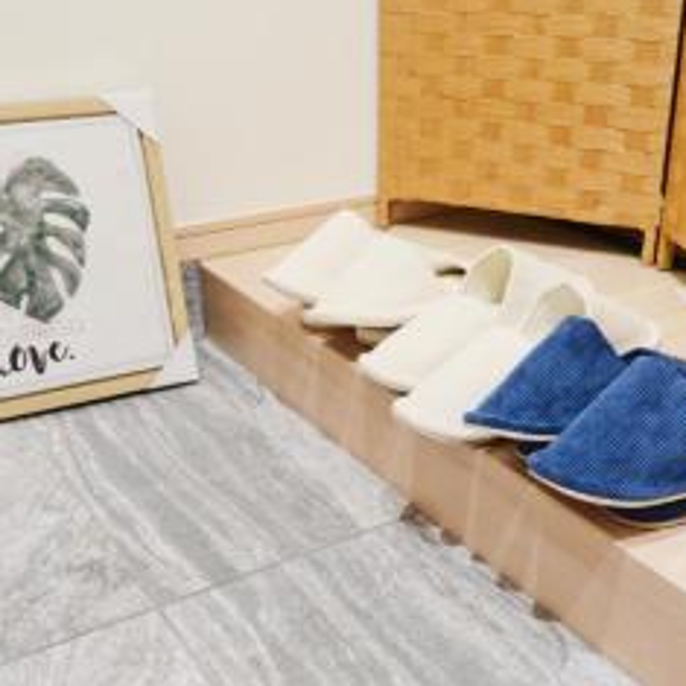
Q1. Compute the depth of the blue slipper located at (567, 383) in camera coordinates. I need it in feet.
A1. 4

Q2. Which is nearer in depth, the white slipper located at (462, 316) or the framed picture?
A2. white slipper

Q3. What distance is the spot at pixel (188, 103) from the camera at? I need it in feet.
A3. 5

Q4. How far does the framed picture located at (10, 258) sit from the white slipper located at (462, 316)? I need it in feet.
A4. 2

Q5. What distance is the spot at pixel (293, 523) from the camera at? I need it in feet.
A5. 4

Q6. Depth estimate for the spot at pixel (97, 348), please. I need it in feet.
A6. 5

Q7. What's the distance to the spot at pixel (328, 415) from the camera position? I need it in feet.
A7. 5

